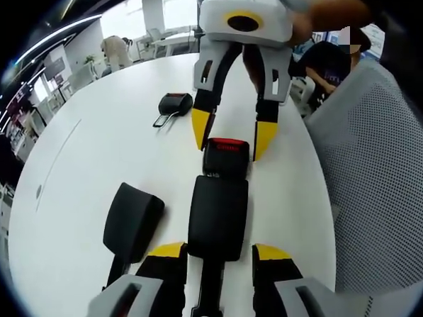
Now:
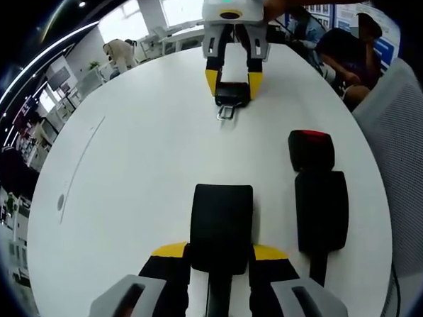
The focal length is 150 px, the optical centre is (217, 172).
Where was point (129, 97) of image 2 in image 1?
[109, 100]
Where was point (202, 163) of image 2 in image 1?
[141, 163]
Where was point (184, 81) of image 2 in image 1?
[154, 89]
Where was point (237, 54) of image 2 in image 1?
hidden
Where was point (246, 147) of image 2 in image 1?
[177, 152]
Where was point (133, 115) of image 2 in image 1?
[107, 117]
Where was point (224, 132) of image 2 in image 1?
[165, 139]
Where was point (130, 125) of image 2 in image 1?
[102, 127]
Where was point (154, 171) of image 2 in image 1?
[108, 167]
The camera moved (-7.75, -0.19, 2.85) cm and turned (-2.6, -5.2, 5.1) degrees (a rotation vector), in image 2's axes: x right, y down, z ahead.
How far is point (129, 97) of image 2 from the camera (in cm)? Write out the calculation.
Match in image 1: (109, 100)
Lens distortion: too large to triangulate
Depth ≈ 32.4 cm
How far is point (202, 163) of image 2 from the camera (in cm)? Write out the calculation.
Match in image 1: (141, 163)
Lens distortion: too large to triangulate
Depth ≈ 18.2 cm
